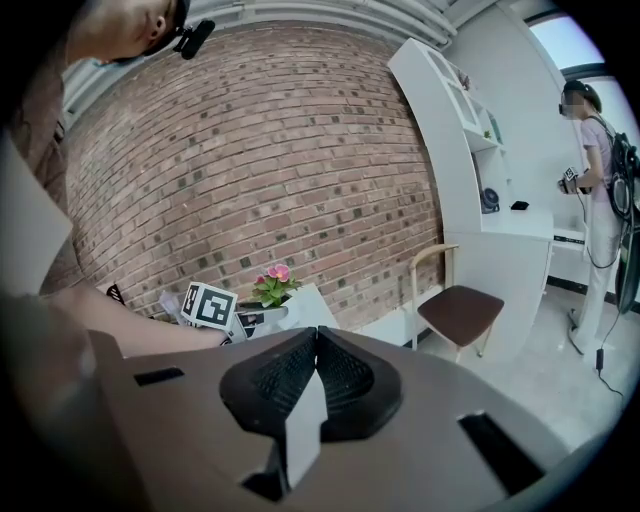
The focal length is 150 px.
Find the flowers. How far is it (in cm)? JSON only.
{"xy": [273, 285], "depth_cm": 31.9}
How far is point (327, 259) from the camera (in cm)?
68.1
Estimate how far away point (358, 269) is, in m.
0.73
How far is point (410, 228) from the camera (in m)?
0.79
